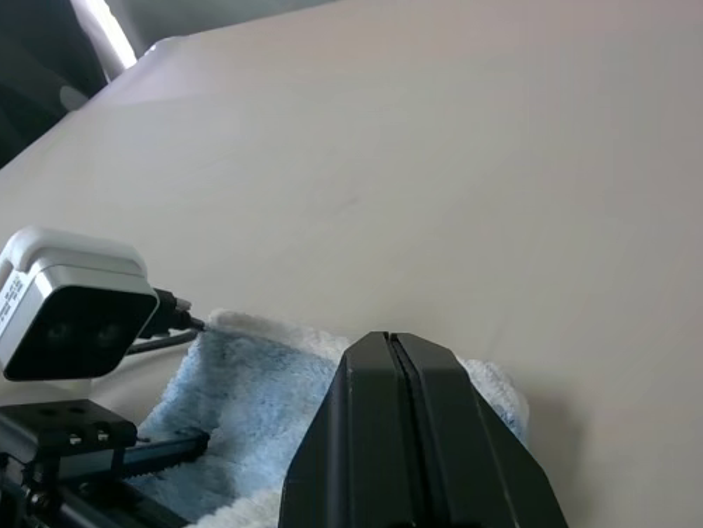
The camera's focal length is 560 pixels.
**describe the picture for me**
a wrist camera view of a black gripper over a fuzzy blue and white cloth on a pale surface, with a white and black camera-like device at the left.

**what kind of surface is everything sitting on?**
it's a plain, smooth, off-white surface.

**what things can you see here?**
a blue and white towel, black gripper jaws, a white camera-like device with a cable

**Quick one: depth of the point at (173, 155)?**
Around 0.507 m.

**ok so the point at (86, 350) and the towel located at (253, 392), which one is further away from the camera in this shot**
The towel located at (253, 392).

**For the point at (310, 372) and the point at (58, 282), how much farther from the camera is the first?**
Around 0.059 m.

